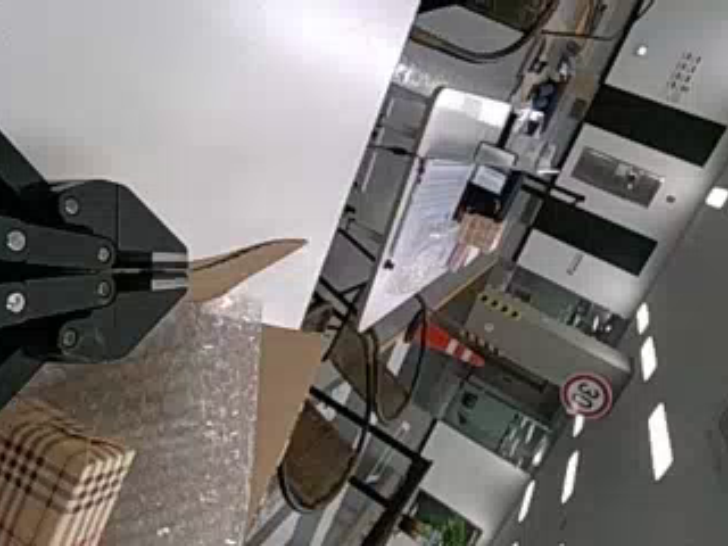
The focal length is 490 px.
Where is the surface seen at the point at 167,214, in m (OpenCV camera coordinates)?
(-0.144, -0.043, 0.367)

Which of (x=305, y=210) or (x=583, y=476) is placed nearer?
(x=305, y=210)

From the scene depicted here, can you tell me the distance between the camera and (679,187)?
8810mm

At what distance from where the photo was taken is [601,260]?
9705 mm

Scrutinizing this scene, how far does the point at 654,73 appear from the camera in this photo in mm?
8676

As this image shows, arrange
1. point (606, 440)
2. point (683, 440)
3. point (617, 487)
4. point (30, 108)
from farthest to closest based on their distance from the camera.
point (606, 440)
point (617, 487)
point (683, 440)
point (30, 108)

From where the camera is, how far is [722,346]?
14.895 ft

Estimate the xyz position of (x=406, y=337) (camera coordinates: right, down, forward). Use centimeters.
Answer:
(44.1, 67.1, 509.6)

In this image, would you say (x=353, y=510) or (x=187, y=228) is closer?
(x=187, y=228)

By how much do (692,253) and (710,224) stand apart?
52.1 centimetres

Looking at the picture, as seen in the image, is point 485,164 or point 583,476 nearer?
point 485,164

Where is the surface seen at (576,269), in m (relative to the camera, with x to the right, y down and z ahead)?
(4.405, -0.072, 9.985)

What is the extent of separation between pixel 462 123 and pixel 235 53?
2.883 ft

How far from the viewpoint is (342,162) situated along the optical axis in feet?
1.752

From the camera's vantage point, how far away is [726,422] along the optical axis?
3.670m

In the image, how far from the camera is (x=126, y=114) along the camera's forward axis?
1.000 ft

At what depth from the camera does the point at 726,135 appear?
27.198 ft

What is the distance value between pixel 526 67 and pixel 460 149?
362.7cm

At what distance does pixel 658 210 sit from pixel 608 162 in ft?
4.275

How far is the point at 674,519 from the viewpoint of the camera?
3.748 m

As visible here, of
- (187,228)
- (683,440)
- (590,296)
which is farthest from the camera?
(590,296)

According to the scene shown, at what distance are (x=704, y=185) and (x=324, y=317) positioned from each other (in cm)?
952.5

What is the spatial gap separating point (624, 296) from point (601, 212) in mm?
1751
